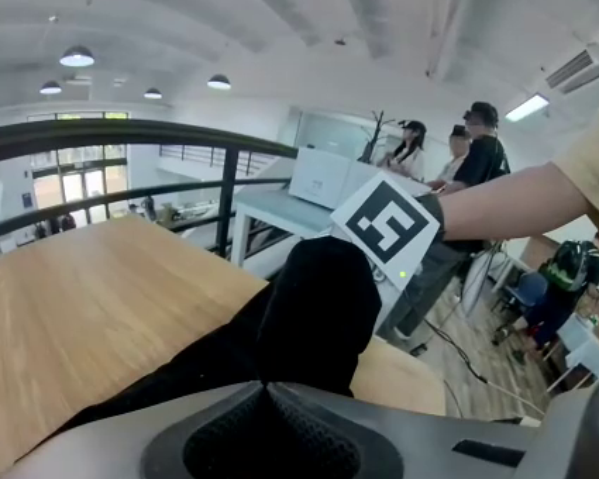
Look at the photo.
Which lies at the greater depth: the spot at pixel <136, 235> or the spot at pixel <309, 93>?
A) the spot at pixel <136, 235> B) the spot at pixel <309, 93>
B
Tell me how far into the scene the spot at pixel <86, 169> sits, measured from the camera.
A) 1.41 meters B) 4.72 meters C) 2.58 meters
B
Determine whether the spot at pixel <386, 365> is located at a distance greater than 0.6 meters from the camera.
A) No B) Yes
A
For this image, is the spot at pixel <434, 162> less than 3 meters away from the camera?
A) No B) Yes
A
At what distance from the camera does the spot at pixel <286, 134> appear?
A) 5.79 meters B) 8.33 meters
A
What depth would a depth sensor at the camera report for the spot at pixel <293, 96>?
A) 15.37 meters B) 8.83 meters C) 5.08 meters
C
